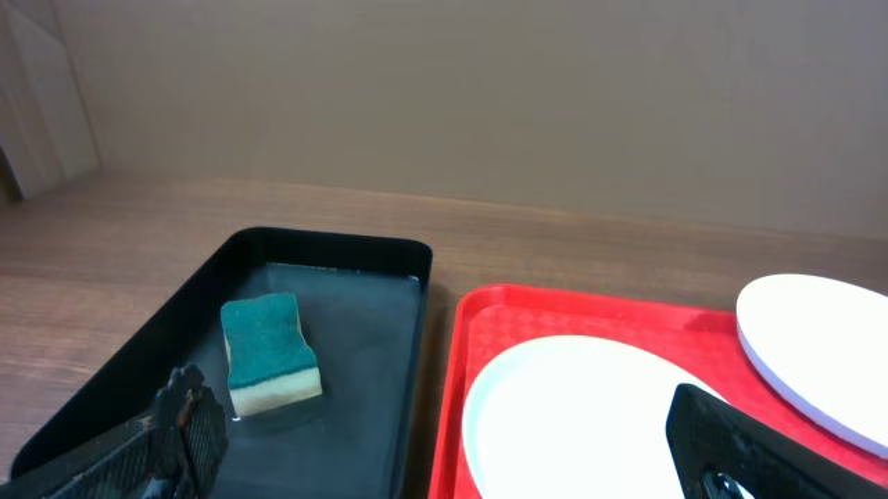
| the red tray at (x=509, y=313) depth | 0.399 m. |
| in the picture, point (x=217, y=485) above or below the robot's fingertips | Below. |
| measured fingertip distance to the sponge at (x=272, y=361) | 0.227 m. |
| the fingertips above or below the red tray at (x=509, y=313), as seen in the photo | Below. |
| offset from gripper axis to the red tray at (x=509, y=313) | 0.057 m right / 0.154 m down. |
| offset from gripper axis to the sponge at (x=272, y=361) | 0.111 m left / 0.119 m down. |
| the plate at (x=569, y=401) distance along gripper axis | 0.166 m. |
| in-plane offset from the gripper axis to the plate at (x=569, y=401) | 0.087 m right / 0.162 m down. |
